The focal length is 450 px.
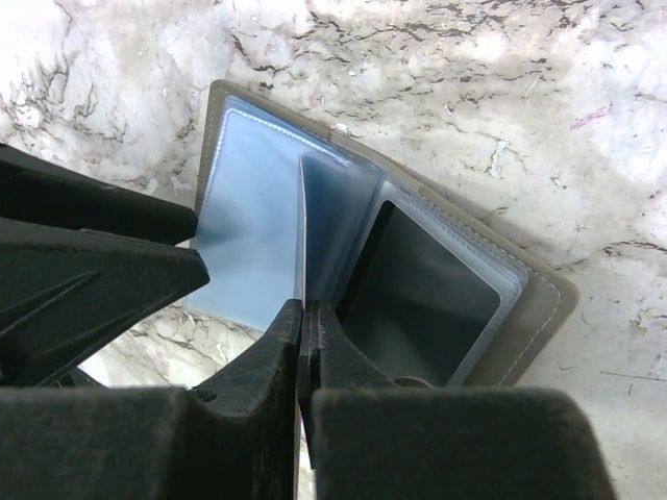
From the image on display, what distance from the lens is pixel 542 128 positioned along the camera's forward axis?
134 millimetres

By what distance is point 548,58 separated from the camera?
0.128 metres

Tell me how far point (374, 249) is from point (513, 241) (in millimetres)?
50

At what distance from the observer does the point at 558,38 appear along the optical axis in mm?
125

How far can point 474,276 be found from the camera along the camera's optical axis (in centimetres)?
15.1

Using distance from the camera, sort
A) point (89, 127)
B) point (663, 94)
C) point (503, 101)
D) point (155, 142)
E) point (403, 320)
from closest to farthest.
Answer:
point (663, 94) < point (503, 101) < point (403, 320) < point (155, 142) < point (89, 127)

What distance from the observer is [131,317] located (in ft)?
0.520

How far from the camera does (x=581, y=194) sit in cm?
13.3

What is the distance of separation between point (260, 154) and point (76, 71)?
143 mm

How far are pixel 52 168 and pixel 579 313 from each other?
0.626 feet

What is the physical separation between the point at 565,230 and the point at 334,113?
0.294 ft

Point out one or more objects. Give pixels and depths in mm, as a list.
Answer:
- thin pocket leaf [303, 219]: 178 mm

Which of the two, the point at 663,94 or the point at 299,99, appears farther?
the point at 299,99

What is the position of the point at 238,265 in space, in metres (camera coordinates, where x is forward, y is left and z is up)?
(0.207, 0.044, -0.007)

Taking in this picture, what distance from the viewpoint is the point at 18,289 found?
5.38 inches

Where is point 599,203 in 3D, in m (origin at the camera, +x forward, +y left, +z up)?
(0.131, -0.077, 0.013)

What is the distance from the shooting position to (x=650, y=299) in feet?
0.428

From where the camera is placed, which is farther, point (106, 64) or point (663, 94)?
point (106, 64)
